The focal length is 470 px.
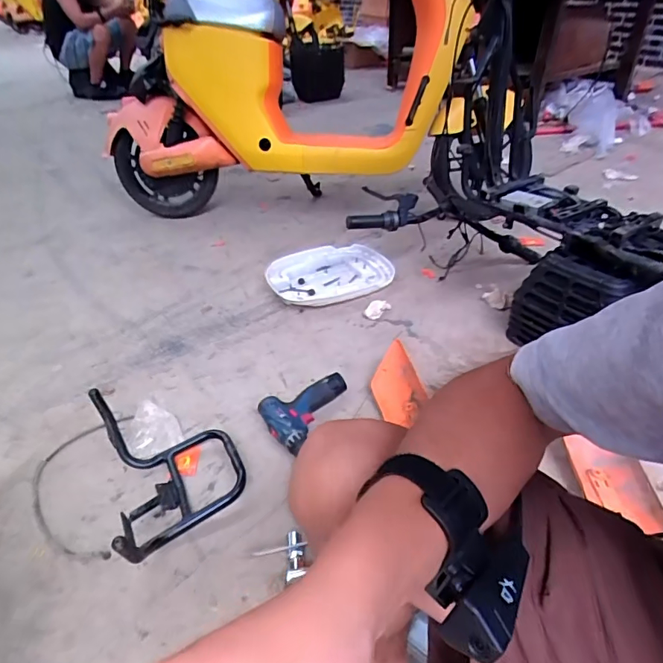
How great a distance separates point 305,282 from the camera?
1348 mm

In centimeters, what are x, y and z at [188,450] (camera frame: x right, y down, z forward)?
(-27.3, 22.6, 89.7)

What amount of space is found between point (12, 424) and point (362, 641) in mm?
1029

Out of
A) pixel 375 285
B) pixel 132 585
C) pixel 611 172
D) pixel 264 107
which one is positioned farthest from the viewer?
pixel 611 172

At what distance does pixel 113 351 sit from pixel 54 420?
21.8 centimetres

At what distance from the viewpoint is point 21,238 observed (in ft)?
5.572

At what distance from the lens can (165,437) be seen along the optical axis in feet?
3.036

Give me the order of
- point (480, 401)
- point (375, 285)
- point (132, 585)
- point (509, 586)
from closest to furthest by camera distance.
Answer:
point (509, 586), point (480, 401), point (132, 585), point (375, 285)

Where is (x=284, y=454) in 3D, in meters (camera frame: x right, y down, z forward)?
(-0.091, 0.235, 0.904)

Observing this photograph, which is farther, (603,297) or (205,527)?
(603,297)

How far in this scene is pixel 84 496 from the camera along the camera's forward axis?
834mm

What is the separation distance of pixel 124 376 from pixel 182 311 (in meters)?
0.254

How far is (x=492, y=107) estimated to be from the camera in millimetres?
1116

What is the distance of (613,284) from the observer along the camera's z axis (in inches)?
36.72

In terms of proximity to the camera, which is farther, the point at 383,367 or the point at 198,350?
the point at 198,350

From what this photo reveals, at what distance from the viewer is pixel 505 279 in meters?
1.357

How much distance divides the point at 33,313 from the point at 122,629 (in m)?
0.907

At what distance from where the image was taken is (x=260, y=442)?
0.918 meters

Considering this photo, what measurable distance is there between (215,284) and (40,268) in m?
0.564

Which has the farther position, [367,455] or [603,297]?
[603,297]

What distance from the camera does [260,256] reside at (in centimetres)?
148.4

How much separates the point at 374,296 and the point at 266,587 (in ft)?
2.584

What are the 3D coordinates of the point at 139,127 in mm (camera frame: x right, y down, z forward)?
(-621, -659, 1525)
